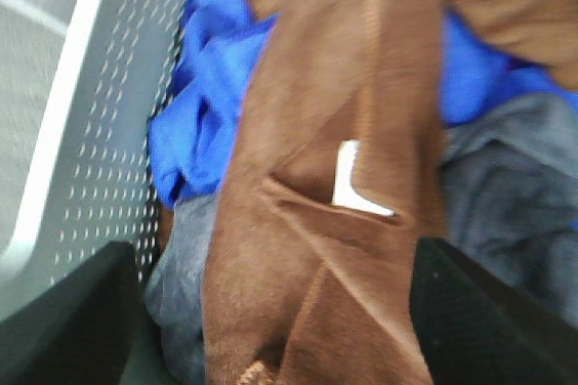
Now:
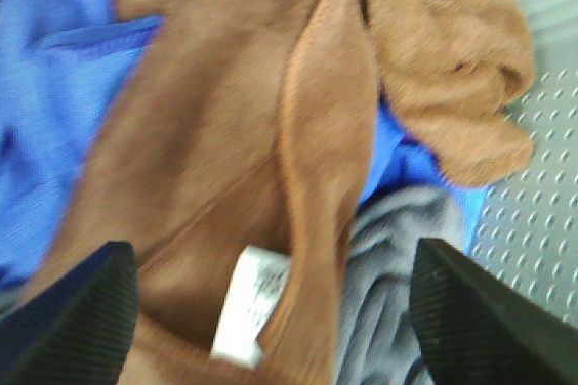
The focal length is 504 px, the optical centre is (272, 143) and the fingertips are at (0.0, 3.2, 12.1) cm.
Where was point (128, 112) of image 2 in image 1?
[262, 69]
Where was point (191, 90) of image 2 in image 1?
[301, 48]
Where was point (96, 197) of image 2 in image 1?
[251, 124]
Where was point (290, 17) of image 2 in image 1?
out of view
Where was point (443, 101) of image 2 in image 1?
[517, 13]
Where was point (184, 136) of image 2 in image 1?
[302, 78]
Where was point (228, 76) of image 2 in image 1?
[324, 34]
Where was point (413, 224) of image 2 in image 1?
[519, 125]
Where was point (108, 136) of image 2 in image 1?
[252, 87]
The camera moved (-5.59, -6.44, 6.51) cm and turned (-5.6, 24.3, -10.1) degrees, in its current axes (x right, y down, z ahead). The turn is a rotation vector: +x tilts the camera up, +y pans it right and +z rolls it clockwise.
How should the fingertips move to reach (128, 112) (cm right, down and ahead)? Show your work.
Same point in image 1: (262, 69)
Lens distortion: small
Corrected for the turn = (262, 69) rotated by (5.6, -24.3, 10.1) degrees = (51, -14)
Shift in y = -14 − 112 = -126 px
Pixels from centre = -14 − 143 = -157 px
Depth = (focal length × move down − pixels from centre × move ahead) ÷ shift = (504 × (-6.44) − (-157) × 6.51) ÷ (-126) = (-3245.76 − (-1022.07)) ÷ (-126) = -2223.69 ÷ (-126) = 17.6 cm
Right of the camera = (x − centre x) × depth ÷ focal length = (128 − 272) × 17.6 ÷ 504 = -5.0 cm
Down from the camera = (y − centre y) × depth ÷ focal length = (112 − 143) × 17.6 ÷ 504 = -1.1 cm
From the fingertips = (right, down, depth) − fingertips = (-5.0, -1.1, 17.6) − (0.0, 3.2, 12.1) = (-5.0, -4.3, 5.5) cm
Would closing now pinch that exact spot? no
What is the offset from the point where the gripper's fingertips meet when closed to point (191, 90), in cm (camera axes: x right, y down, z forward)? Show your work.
Same point in image 1: (301, 48)
Lens distortion: small
Corrected for the turn = (301, 48) rotated by (5.6, -24.3, 10.1) degrees = (101, -25)
Shift in y = -25 − 90 = -115 px
Pixels from centre = -25 − 143 = -168 px
Depth = (focal length × move down − pixels from centre × move ahead) ÷ shift = (504 × (-6.44) − (-168) × 6.51) ÷ (-115) = (-3245.76 − (-1093.68)) ÷ (-115) = -2152.08 ÷ (-115) = 18.7 cm
Right of the camera = (x − centre x) × depth ÷ focal length = (191 − 272) × 18.7 ÷ 504 = -3.0 cm
Down from the camera = (y − centre y) × depth ÷ focal length = (90 − 143) × 18.7 ÷ 504 = -2.0 cm
From the fingertips = (right, down, depth) − fingertips = (-3.0, -2.0, 18.7) − (0.0, 3.2, 12.1) = (-3.0, -5.2, 6.6) cm
Would closing now pinch that exact spot? no
